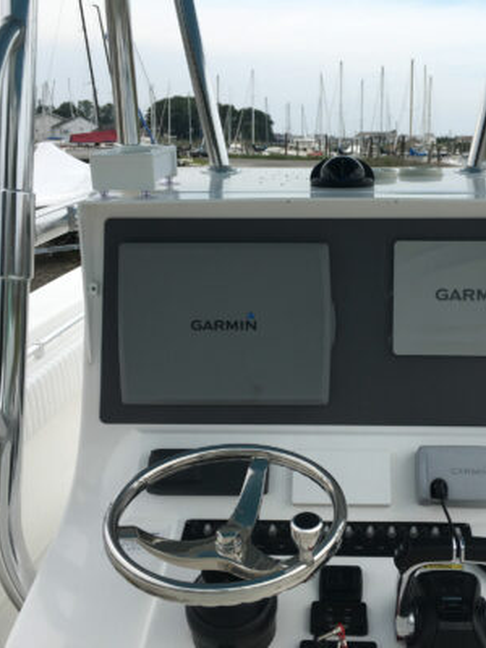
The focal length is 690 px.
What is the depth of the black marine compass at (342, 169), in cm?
145.8
